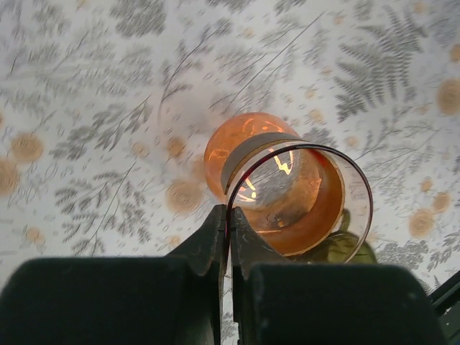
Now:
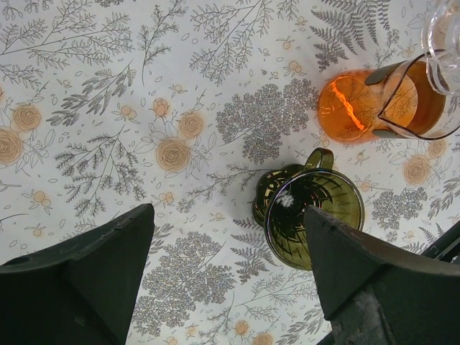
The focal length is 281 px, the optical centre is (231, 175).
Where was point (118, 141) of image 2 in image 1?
[127, 180]
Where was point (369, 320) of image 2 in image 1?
on the gripper
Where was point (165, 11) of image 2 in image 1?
[191, 49]
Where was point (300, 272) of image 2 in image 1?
hidden
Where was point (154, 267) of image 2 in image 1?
hidden
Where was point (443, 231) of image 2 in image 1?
[439, 283]
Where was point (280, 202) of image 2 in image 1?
hidden
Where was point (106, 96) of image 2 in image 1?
[119, 132]
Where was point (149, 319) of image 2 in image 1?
out of view
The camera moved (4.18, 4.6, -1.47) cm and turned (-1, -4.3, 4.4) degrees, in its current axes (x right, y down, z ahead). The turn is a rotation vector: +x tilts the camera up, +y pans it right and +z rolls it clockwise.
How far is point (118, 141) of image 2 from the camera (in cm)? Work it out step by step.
Same point in image 1: (127, 180)
Lens distortion: small
With the camera's turn undone = (127, 180) rotated by (1, 4.3, -4.4) degrees = (151, 182)
Disparity in y = 182 − 141 = 41 px
Pixels from centre = 182 − 175 = 7 px
Depth = (focal length × move down − pixels from centre × move ahead) ÷ disparity = (281 × 4.6 − 7 × (-1.47)) ÷ 41 = (1292.6 − (-10.29)) ÷ 41 = 1302.89 ÷ 41 = 31.8 cm
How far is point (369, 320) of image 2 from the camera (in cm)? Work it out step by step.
Same point in image 1: it moves with the camera, so can't triangulate
Depth by eye ≈ 7.9 cm
